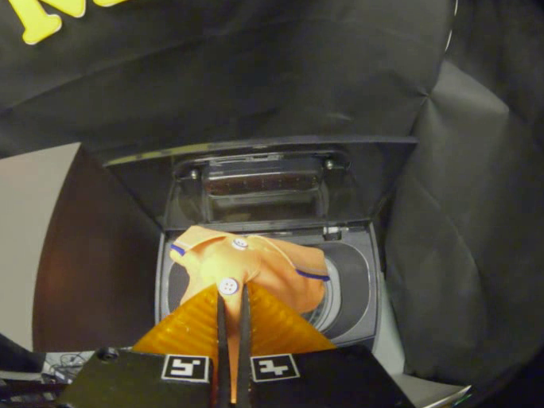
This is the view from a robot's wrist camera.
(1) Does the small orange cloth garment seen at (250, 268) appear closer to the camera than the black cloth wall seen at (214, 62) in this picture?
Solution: Yes
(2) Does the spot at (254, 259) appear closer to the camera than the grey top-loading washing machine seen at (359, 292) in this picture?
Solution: Yes
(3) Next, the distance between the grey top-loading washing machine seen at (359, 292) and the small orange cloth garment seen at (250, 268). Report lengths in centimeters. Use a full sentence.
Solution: Between the grey top-loading washing machine seen at (359, 292) and the small orange cloth garment seen at (250, 268), the distance is 31.6cm.
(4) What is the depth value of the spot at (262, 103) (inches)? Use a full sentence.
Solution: The z-distance from the camera to the spot at (262, 103) is 25.8in.
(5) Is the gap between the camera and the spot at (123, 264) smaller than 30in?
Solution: Yes
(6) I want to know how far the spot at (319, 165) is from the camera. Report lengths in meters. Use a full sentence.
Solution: Measured from the camera, the spot at (319, 165) is 0.280m away.
